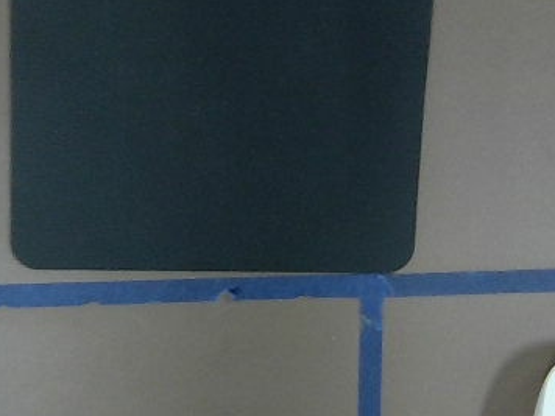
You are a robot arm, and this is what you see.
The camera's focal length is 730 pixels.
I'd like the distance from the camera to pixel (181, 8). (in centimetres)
27.4cm
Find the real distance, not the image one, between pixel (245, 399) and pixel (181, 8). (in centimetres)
16.2cm
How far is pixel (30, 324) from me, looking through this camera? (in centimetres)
29.0cm
